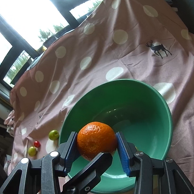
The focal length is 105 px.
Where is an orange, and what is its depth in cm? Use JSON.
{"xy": [96, 140], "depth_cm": 9.6}
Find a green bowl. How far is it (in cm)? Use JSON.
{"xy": [163, 109], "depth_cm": 12.8}
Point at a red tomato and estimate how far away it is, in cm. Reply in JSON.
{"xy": [37, 144], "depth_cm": 35.3}
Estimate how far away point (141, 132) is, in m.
0.195
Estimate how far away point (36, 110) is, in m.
0.550
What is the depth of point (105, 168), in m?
0.086
